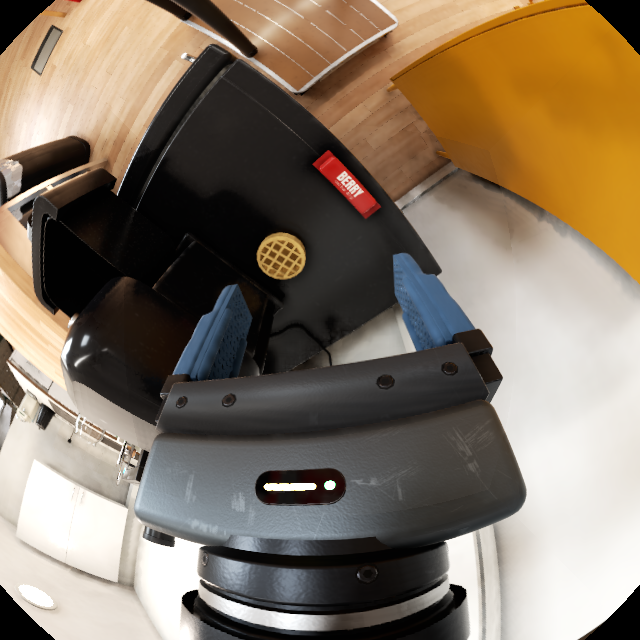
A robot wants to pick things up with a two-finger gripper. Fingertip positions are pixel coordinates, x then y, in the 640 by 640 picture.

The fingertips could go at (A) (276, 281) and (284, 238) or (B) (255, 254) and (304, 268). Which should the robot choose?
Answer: B

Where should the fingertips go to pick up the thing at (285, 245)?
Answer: [[257, 247], [306, 261]]

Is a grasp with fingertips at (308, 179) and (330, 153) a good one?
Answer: No

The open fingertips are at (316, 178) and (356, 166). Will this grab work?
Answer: Yes

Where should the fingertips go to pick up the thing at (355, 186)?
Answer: [[335, 195], [361, 173]]

